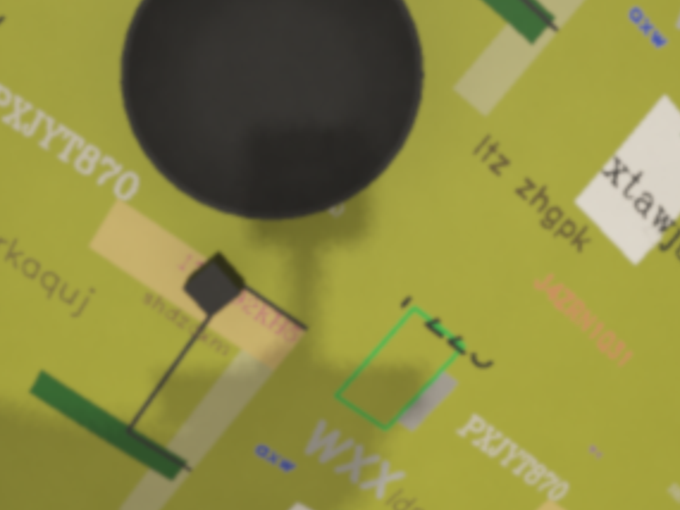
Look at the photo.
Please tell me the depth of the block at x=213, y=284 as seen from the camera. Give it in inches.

Roughly 10.7 inches.

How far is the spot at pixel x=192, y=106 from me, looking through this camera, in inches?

Maybe 10.3 inches.

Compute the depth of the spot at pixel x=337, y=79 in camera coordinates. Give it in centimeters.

Approximately 26.5 centimeters.

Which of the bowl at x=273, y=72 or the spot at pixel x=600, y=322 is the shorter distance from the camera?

Closer: the bowl at x=273, y=72

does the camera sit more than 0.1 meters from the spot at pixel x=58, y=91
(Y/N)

Y

